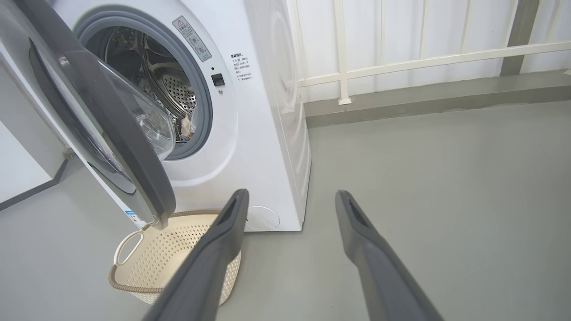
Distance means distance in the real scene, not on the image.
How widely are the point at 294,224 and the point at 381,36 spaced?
97.9 cm

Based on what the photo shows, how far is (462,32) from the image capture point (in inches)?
38.64

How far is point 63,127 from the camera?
0.48 m

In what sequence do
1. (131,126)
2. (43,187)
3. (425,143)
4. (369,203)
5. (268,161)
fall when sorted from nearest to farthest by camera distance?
(131,126) < (268,161) < (369,203) < (425,143) < (43,187)

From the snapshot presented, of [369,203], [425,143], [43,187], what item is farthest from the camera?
[43,187]

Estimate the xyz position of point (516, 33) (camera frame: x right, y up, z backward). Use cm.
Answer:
(107.4, 58.5, -94.2)

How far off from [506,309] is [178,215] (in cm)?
74.1

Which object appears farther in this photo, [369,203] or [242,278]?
[369,203]

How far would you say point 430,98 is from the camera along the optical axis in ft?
3.45

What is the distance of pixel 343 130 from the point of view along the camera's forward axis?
43.65 inches

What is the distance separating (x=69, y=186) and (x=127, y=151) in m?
1.59

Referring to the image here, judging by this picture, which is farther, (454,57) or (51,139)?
(51,139)

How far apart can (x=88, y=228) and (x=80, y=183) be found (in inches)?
25.02

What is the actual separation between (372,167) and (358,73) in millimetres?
528

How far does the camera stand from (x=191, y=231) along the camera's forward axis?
625 mm

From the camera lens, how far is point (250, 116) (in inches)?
17.10

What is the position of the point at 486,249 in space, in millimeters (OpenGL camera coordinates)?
(443, -199, -462)

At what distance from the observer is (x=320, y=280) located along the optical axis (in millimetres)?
491

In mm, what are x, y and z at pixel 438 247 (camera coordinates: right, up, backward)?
(354, -204, -493)

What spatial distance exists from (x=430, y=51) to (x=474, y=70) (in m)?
0.31

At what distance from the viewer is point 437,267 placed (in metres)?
0.46

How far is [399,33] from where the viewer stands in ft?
3.33
